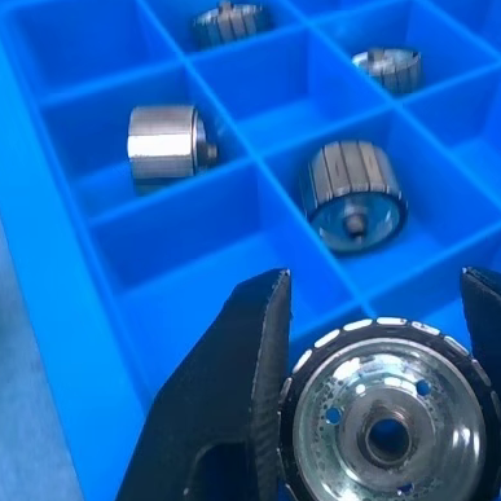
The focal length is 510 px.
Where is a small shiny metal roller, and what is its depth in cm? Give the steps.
Location: (225, 23)
Edges: (193, 32), (266, 8)
Size in pixels = √((266 − 193)² + (32 − 8)²) = 77 px
Physical size ≈ 3.2 cm
Depth = focal length × physical size / size in pixels = 510 × 3.2 / 77 = 21.2 cm
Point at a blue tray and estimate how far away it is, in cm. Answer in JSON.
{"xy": [67, 27], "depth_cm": 19.2}
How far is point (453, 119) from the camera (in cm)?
19.3
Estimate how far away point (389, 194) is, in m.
0.152
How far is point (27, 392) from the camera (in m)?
0.143
